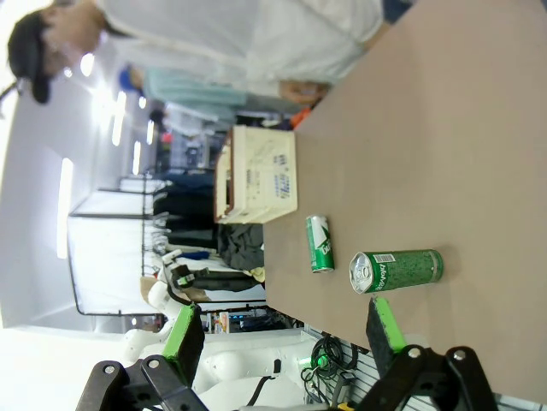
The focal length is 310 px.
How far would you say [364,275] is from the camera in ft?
1.199

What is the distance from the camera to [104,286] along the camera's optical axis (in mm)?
2059

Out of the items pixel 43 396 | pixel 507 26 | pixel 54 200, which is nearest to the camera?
pixel 507 26

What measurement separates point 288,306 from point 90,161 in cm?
285.7

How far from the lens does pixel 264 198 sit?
2.927ft

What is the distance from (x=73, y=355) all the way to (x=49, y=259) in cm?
117.5

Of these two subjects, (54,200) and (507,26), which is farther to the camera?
(54,200)

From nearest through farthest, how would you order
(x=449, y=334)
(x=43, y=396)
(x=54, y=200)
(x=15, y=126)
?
1. (x=449, y=334)
2. (x=43, y=396)
3. (x=15, y=126)
4. (x=54, y=200)

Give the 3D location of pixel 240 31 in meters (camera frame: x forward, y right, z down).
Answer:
(0.618, -0.081, -0.409)

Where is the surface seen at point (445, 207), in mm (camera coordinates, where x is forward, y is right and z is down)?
(390, 235, -8)

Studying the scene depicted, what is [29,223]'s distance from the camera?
6.226ft

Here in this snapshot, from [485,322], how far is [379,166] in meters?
0.331

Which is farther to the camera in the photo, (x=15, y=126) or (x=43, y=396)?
(x=15, y=126)

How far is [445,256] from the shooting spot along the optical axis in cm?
38.6

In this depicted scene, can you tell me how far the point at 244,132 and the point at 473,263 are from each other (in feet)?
2.312

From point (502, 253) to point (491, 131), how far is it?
14.7cm

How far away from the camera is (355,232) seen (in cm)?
61.5

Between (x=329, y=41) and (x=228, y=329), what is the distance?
241.7 centimetres

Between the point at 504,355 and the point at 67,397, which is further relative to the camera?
the point at 67,397

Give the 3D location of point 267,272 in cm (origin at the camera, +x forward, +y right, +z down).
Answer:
(123.5, -3.8, 23.9)

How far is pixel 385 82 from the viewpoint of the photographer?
1.704 feet

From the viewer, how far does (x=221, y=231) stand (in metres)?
1.969

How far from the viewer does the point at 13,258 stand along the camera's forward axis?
163.3cm
